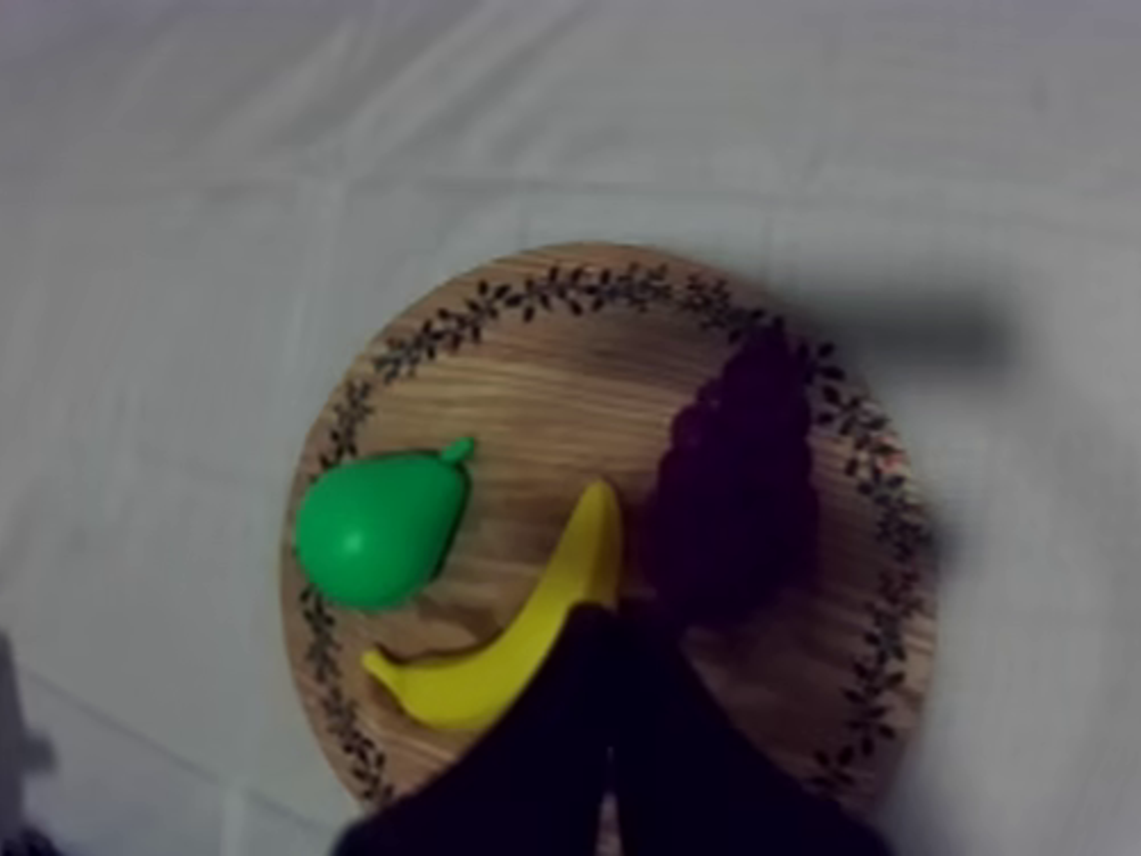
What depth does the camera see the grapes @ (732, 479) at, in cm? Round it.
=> About 33 cm
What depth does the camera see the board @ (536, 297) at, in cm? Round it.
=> About 39 cm
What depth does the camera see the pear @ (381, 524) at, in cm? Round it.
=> About 36 cm
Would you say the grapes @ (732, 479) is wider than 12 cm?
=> No
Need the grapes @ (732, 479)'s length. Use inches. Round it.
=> About 4 in
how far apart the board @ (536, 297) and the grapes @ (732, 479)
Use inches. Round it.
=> About 5 in
